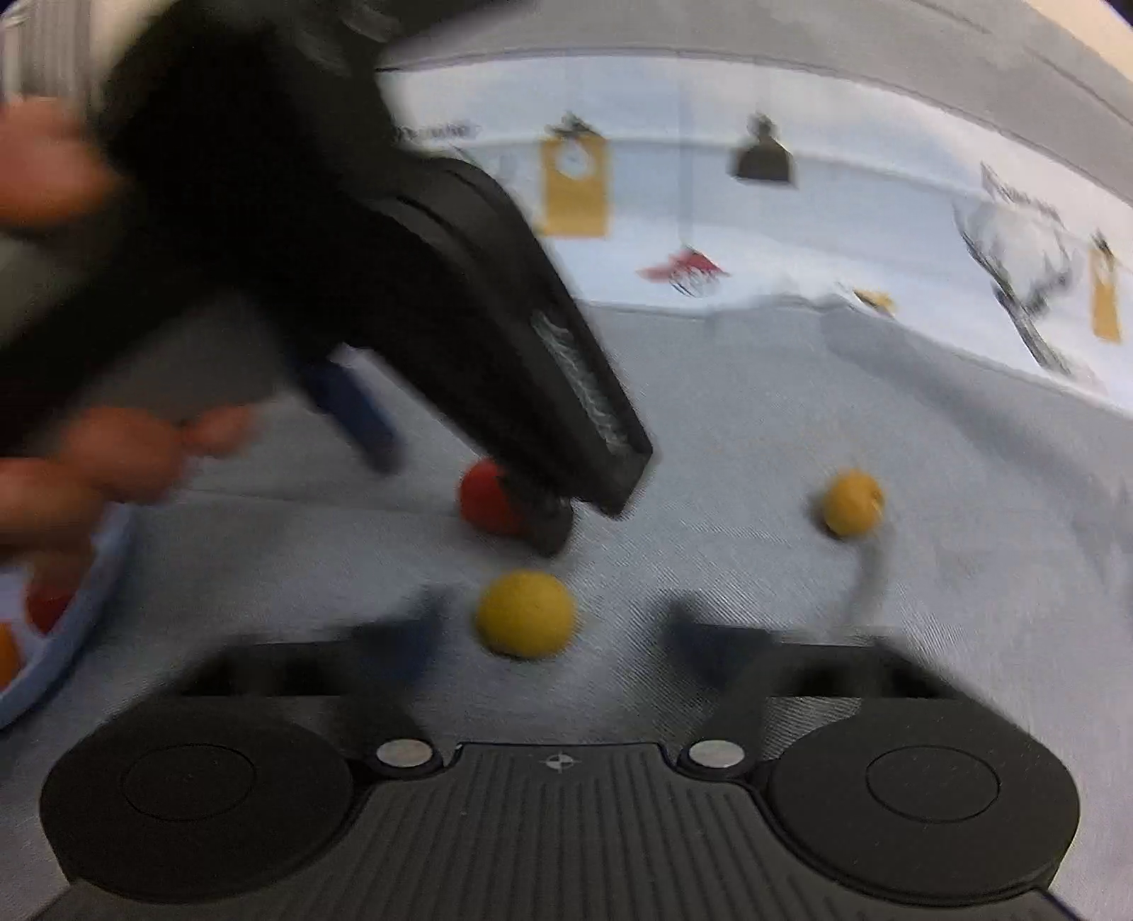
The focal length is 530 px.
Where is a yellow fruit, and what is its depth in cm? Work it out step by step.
Pixel: (525, 615)
Edges: (479, 604), (576, 625)
Size in the image = √((576 - 479)² + (625 - 604)²) = 99 px
Physical size ≈ 2.8 cm
Depth = focal length × physical size / size in the image = 530 × 2.8 / 99 = 15.0 cm
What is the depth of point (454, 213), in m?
0.076
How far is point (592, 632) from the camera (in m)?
0.150
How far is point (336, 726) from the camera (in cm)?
6.2
